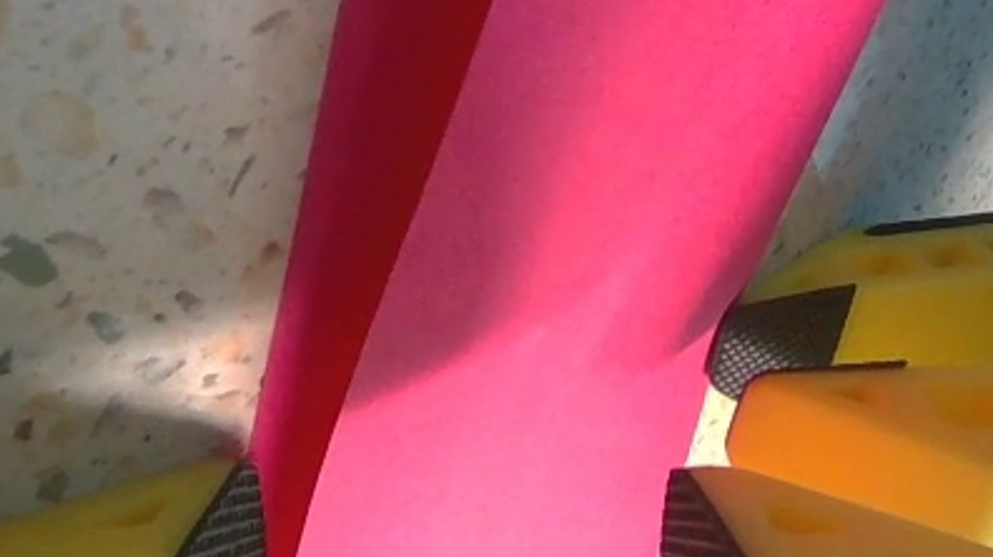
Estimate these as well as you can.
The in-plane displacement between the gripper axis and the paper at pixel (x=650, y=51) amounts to 1.9 cm to the right and 3.5 cm up.
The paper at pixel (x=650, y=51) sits 10.3 cm from the camera.
